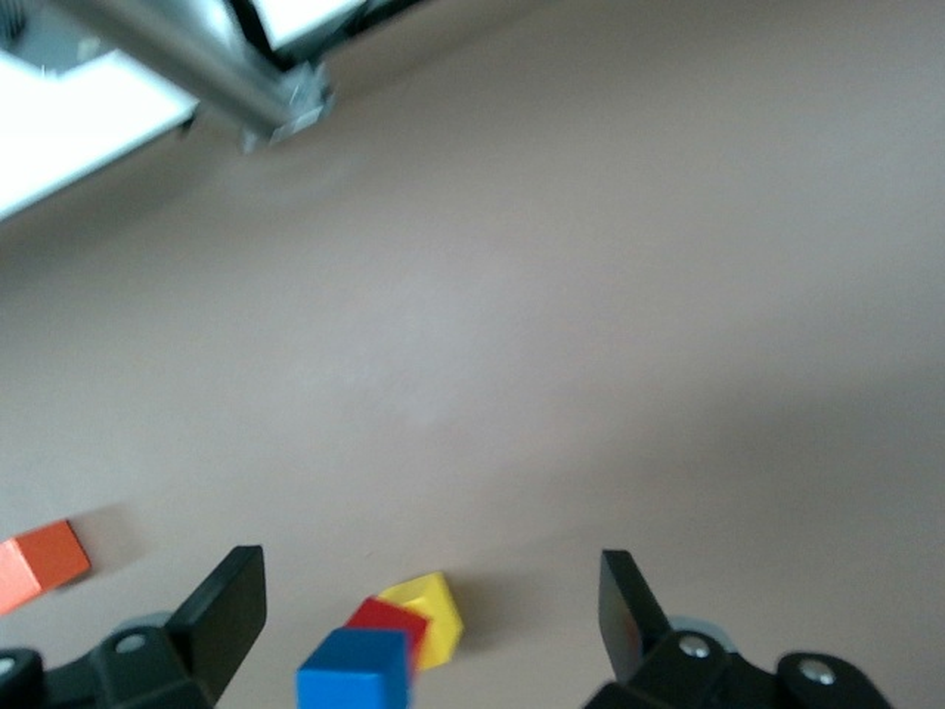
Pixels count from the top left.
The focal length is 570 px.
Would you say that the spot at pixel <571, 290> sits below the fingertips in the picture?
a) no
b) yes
a
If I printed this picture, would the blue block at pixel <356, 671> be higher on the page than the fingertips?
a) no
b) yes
a
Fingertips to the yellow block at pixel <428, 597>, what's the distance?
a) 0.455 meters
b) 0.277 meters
b
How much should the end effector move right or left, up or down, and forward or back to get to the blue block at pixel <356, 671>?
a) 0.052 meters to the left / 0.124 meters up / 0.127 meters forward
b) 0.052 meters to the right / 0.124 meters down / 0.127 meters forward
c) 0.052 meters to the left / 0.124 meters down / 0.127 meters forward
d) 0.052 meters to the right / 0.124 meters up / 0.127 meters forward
c
